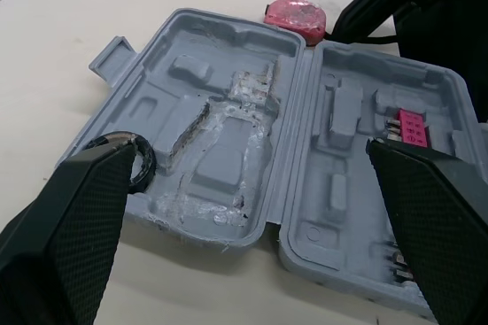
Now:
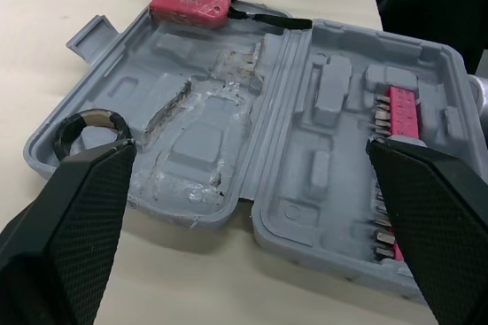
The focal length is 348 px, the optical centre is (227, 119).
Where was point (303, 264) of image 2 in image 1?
[327, 285]
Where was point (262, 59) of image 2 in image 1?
[277, 81]
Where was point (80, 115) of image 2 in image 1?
[105, 138]
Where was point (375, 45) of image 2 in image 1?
[382, 68]
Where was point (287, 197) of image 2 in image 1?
[308, 219]
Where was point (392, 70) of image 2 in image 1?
[400, 93]
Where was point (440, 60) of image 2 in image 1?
[444, 83]
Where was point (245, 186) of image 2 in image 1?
[271, 210]
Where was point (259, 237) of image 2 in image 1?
[288, 261]
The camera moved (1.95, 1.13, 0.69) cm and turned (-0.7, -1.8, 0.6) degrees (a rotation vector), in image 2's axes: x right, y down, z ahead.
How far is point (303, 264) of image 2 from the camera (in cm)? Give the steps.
Match in image 1: (327, 285)
Lens distortion: small
Corrected for the turn = (327, 285) rotated by (0.7, 1.8, -0.6) degrees = (340, 280)
Disparity in x = 340 − 303 = 37 px
Pixels from centre = 340 − 227 = 113 px
Depth = (focal length × move right − pixels from centre × move ahead) / disparity = (348 × 1.95 − 113 × 0.69) / 37 = (678.6 − 77.97) / 37 = 600.63 / 37 = 16.2 cm
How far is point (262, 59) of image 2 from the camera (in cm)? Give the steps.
Match in image 1: (277, 81)
Lens distortion: small
Corrected for the turn = (277, 81) rotated by (0.7, 1.8, -0.6) degrees = (288, 76)
Disparity in x = 288 − 262 = 26 px
Pixels from centre = 288 − 227 = 61 px
Depth = (focal length × move right − pixels from centre × move ahead) / disparity = (348 × 1.95 − 61 × 0.69) / 26 = (678.6 − 42.09) / 26 = 636.51 / 26 = 24.5 cm
